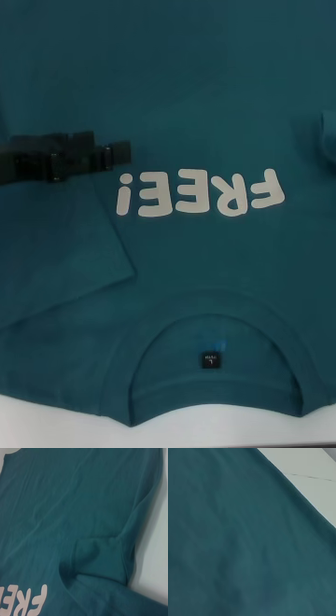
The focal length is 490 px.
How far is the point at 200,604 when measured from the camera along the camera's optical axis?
13.52 inches

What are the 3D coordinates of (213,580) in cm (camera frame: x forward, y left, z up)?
(37.2, 2.8, -3.6)

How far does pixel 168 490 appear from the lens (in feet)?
1.43

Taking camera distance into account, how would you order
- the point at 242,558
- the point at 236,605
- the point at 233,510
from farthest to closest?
the point at 233,510 → the point at 242,558 → the point at 236,605

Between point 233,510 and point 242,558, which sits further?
point 233,510

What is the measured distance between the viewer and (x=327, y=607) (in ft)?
1.46

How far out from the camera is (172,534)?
0.39 m

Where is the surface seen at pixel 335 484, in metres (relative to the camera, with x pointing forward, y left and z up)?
(0.781, -0.136, 0.077)

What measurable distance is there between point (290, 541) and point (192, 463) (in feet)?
0.42

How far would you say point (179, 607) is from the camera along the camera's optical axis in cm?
33.0

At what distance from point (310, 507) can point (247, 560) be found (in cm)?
19.0

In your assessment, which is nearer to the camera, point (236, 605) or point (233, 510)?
point (236, 605)

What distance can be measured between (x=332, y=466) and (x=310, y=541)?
356mm

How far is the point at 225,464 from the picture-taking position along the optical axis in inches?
21.58

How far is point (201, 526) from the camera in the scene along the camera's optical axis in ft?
1.39

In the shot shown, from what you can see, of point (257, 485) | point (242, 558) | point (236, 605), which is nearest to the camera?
point (236, 605)

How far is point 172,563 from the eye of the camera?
0.36 meters

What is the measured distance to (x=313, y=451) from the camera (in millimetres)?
860

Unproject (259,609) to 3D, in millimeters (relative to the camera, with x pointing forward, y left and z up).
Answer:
(376, -6, -58)

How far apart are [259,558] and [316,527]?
0.15 metres

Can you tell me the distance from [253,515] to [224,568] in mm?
117

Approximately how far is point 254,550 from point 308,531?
125 millimetres
